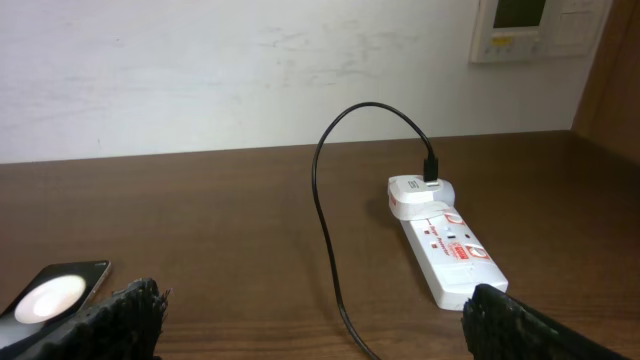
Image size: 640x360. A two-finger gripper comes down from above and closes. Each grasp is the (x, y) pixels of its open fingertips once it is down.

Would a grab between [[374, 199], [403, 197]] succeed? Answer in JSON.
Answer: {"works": false, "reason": "finger_hits_object"}

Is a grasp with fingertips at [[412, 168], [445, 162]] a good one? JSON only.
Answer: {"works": true}

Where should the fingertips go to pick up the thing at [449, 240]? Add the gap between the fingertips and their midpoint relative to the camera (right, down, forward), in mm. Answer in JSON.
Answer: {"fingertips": [[414, 167], [444, 163]], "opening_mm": 37, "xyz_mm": [128, -15, 371]}

